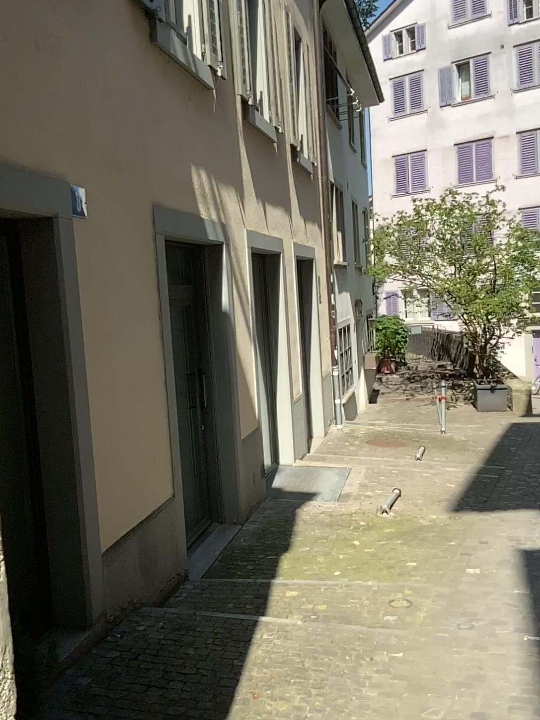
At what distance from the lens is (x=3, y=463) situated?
3.99 metres

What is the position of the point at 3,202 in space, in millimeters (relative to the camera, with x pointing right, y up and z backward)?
(-1164, 687, -3582)

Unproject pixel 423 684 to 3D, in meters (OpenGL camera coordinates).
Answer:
(0.68, -1.44, -3.69)

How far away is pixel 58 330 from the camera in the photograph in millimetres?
3966

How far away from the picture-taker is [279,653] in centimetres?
406

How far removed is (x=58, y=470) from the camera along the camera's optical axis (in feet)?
13.2

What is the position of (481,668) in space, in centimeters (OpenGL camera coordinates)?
(98, -143, -386)

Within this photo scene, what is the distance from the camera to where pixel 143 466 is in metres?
4.97

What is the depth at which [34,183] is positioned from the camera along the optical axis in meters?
3.71

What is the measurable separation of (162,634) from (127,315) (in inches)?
71.4

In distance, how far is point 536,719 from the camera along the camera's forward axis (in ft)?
10.9

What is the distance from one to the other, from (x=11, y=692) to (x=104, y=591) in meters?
3.00

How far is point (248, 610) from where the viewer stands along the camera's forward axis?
4747mm

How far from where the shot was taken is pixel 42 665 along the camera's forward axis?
87.1 inches

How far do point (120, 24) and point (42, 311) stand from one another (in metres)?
2.04
